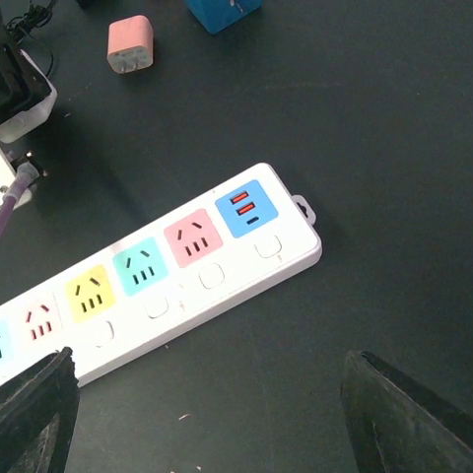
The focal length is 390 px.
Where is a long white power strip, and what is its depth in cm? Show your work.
Position in the image: (243, 236)
Endpoints: (86, 258), (138, 356)
Size in pixels = √((138 − 86)² + (356 − 258)²) = 111 px
Physical size ≈ 8.0 cm
Depth = focal length × physical size / size in pixels = 390 × 8.0 / 111 = 28.1 cm
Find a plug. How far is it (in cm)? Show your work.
Position in the image: (129, 51)
Endpoints: (108, 44), (152, 44)
Size in pixels = 152 − 108 = 44 px
Physical size ≈ 4.2 cm
Depth = focal length × physical size / size in pixels = 390 × 4.2 / 44 = 37.2 cm
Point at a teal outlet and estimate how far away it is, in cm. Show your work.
Position in the image: (140, 266)
Endpoints: (119, 277), (160, 256)
Size in pixels = √((160 − 119)² + (277 − 256)²) = 46 px
Physical size ≈ 3.3 cm
Depth = focal length × physical size / size in pixels = 390 × 3.3 / 46 = 28.0 cm
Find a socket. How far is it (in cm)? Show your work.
Position in the image: (193, 236)
Endpoints: (172, 249), (213, 226)
Size in pixels = √((213 − 172)² + (249 − 226)²) = 47 px
Physical size ≈ 3.3 cm
Depth = focal length × physical size / size in pixels = 390 × 3.3 / 47 = 27.4 cm
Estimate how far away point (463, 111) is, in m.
0.279
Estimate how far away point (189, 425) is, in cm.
25.0
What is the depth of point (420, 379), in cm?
22.5
